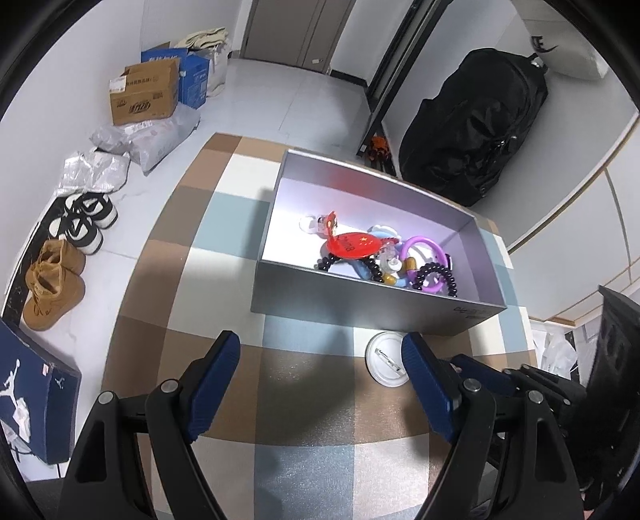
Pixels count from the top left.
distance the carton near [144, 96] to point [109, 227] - 501 millimeters.
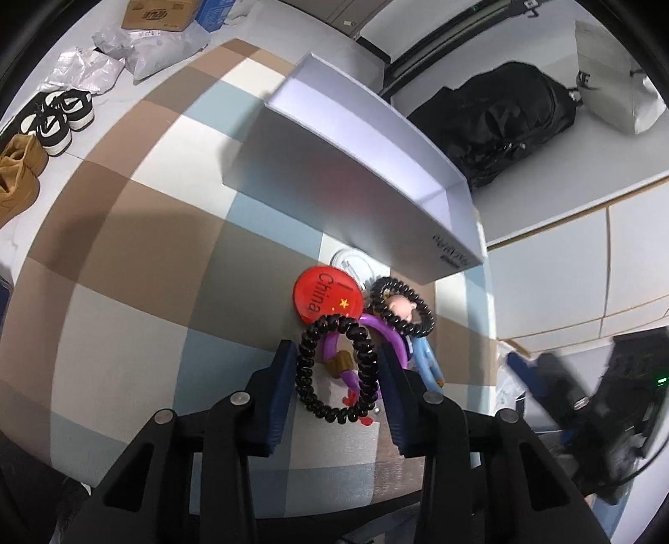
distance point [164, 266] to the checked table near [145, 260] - 11 millimeters.
